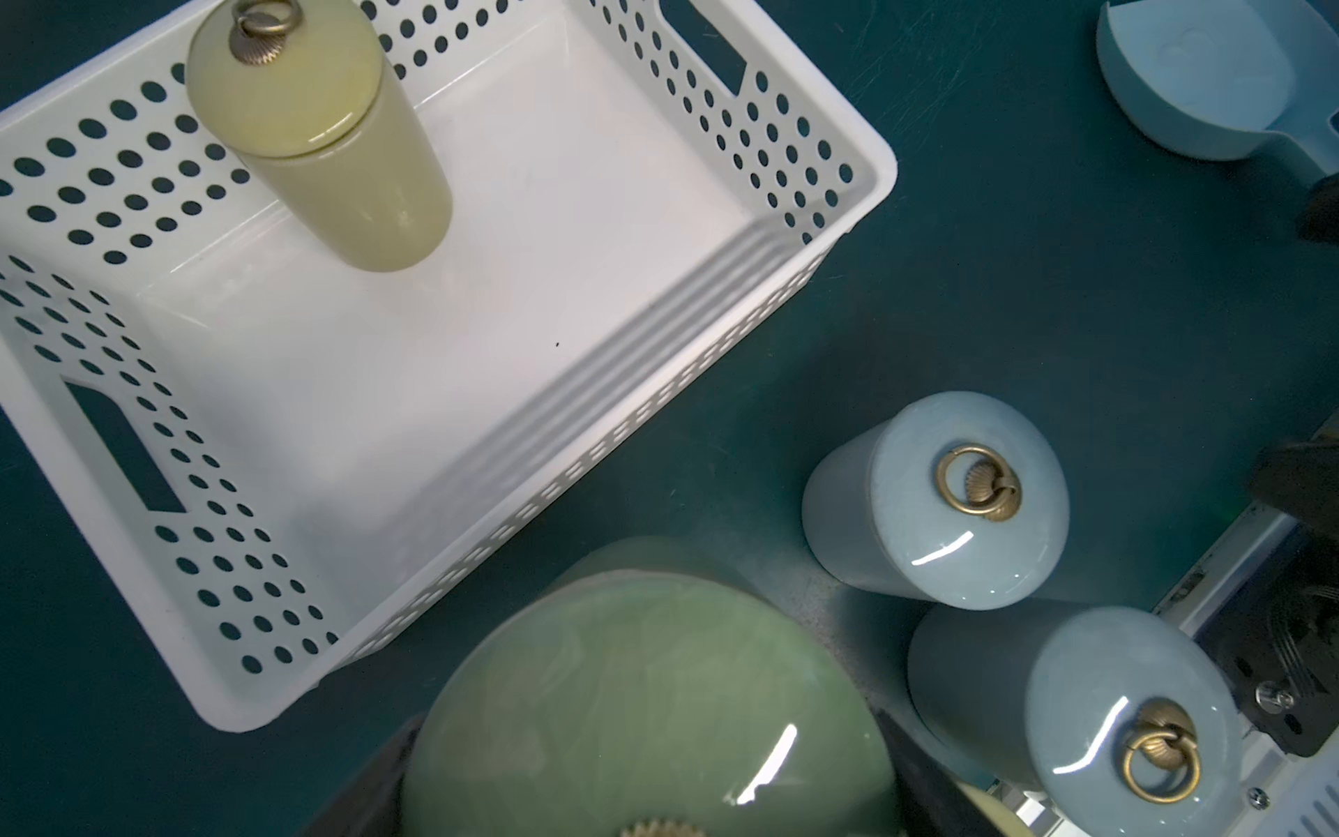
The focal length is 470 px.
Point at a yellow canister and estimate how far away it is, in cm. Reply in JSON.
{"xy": [295, 91], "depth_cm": 18.0}
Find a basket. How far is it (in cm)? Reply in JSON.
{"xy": [295, 428], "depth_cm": 25.1}
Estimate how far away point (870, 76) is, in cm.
30.4
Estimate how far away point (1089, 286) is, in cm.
29.0
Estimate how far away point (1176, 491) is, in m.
0.27
